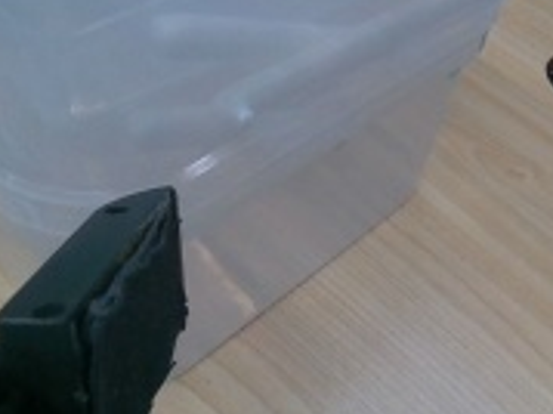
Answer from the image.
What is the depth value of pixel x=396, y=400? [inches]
9.8 in
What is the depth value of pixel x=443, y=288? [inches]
11.0 in
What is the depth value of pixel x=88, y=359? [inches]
2.8 in
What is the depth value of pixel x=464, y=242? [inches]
11.6 in
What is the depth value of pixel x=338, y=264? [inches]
11.2 in
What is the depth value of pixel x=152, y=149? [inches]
6.4 in
